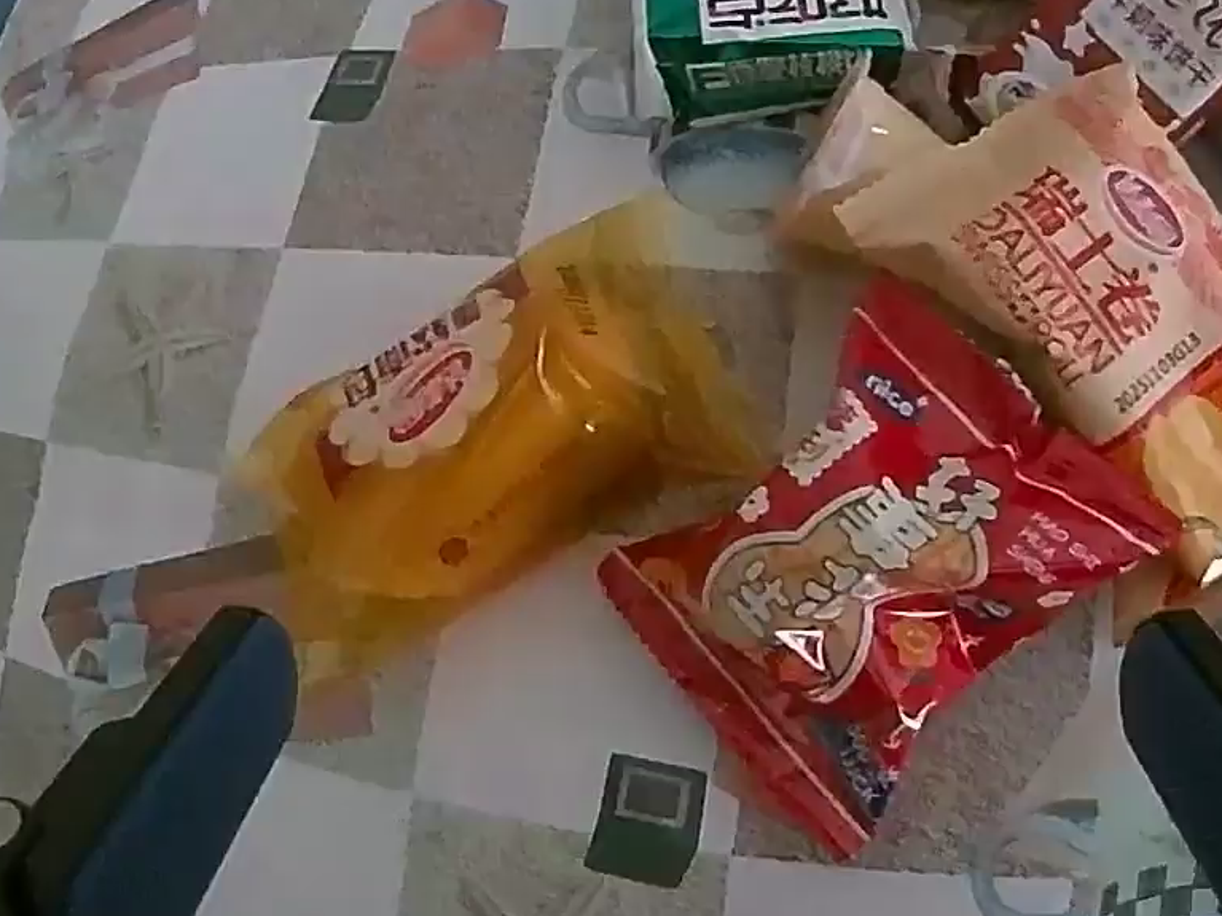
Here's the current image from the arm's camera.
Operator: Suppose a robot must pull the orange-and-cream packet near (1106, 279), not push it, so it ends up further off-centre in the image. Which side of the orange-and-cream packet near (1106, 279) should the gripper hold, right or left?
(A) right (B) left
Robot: A
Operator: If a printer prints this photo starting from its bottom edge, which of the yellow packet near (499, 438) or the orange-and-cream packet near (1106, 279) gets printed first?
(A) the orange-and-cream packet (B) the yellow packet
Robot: B
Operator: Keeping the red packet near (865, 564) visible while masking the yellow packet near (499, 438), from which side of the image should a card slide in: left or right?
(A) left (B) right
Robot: A
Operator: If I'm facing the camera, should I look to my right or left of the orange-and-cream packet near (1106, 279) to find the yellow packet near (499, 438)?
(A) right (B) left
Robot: A
